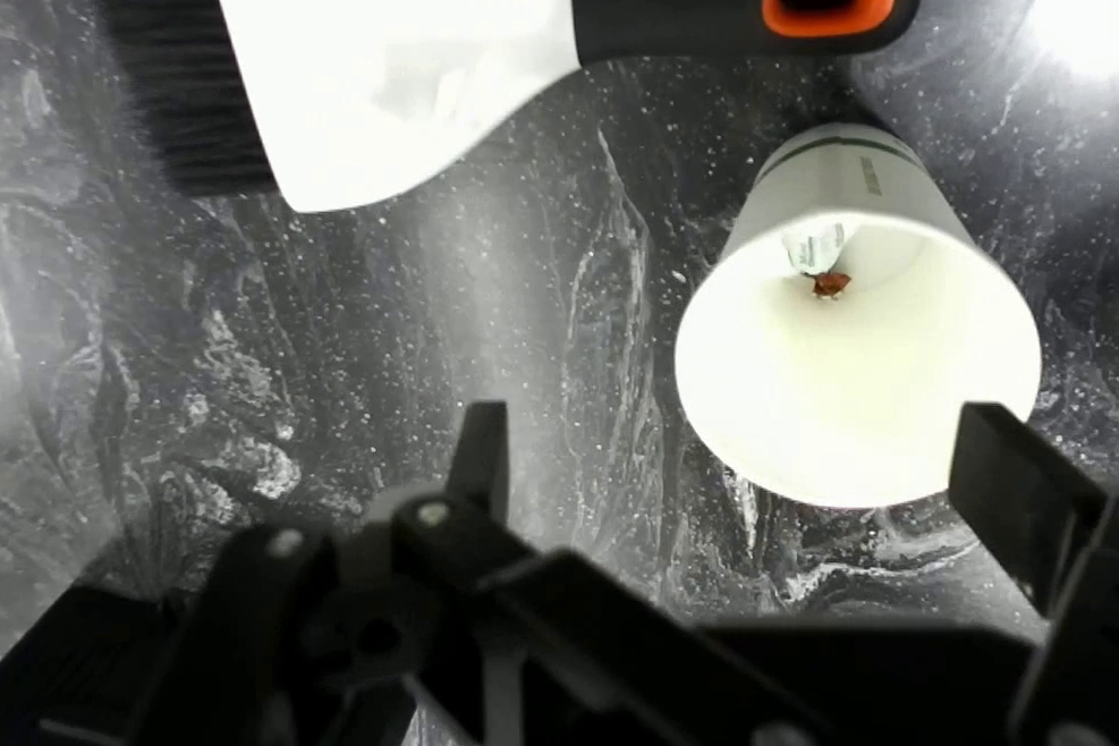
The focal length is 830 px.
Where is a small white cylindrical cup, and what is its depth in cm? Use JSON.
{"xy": [848, 412], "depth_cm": 24.0}
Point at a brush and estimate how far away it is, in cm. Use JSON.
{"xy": [395, 56], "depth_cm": 27.3}
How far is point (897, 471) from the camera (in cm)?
22.3
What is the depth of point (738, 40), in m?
0.254
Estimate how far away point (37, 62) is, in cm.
34.7
